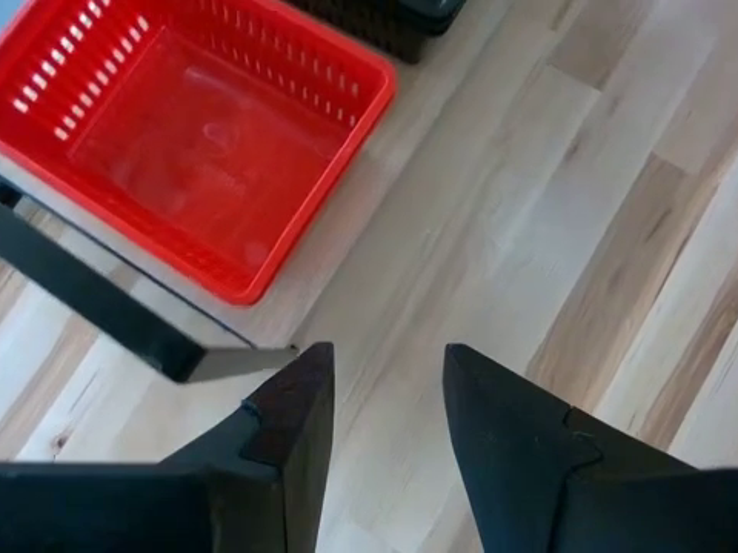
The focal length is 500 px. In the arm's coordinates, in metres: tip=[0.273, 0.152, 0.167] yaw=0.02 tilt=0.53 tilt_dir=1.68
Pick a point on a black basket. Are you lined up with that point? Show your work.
Black basket: at (395, 23)
Going straight down, the gripper lands at: (389, 369)
Gap right in the picture ≈ 0.006 m
Gap up in the picture ≈ 0.175 m
Picture right, in the arm's axes = (cos(yaw), sin(yaw)) = (cos(0.02), sin(0.02)) = (1.000, 0.020)
Picture up, in the arm's axes = (-sin(yaw), cos(yaw)) = (-0.020, 1.000)
Move = gap right × picture right + gap up × picture up = 0.006 × (1.000, 0.020) + 0.175 × (-0.020, 1.000) = (0.003, 0.175) m
New position = tip + move = (0.273, 0.152) + (0.003, 0.175) = (0.276, 0.327) m
Distance to move = √(0.003² + 0.175²) = 0.175 m
Lined up (within 0.02 m)? 0.175 ≥ 0.02, so no
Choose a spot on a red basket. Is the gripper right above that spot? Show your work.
Red basket: at (186, 109)
Going straight down, the gripper lands at: (389, 369)
Gap right in the picture ≈ -0.105 m
Gap up in the picture ≈ 0.136 m
Picture right, in the arm's axes = (cos(yaw), sin(yaw)) = (cos(0.02), sin(0.02)) = (1.000, 0.020)
Picture up, in the arm's axes = (-sin(yaw), cos(yaw)) = (-0.020, 1.000)
Move = gap right × picture right + gap up × picture up = -0.105 × (1.000, 0.020) + 0.136 × (-0.020, 1.000) = (-0.108, 0.134) m
New position = tip + move = (0.273, 0.152) + (-0.108, 0.134) = (0.165, 0.286) m
Distance to move = √((-0.108)² + 0.134²) = 0.172 m
Lined up (within 0.02 m)? 0.172 ≥ 0.02, so no
